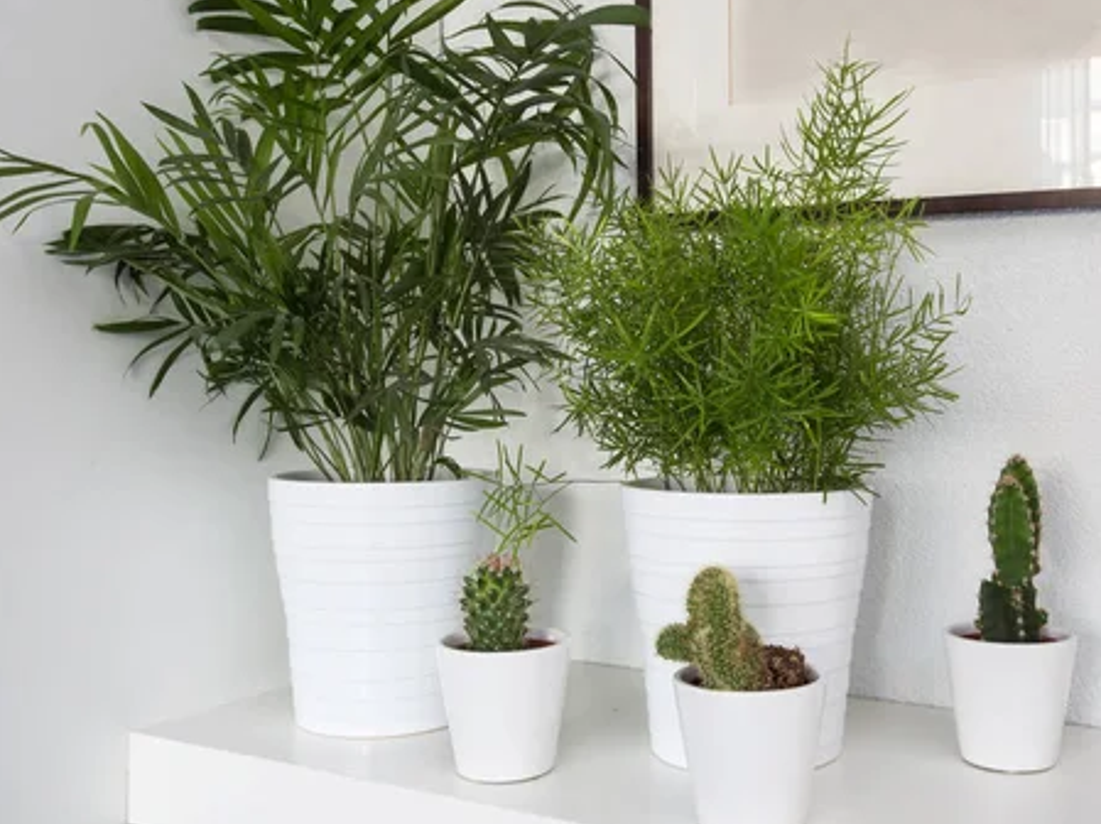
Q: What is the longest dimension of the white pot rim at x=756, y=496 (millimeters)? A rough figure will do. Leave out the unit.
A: 149
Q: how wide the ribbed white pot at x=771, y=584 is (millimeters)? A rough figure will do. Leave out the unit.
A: 130
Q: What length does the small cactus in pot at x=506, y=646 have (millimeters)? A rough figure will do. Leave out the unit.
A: 179
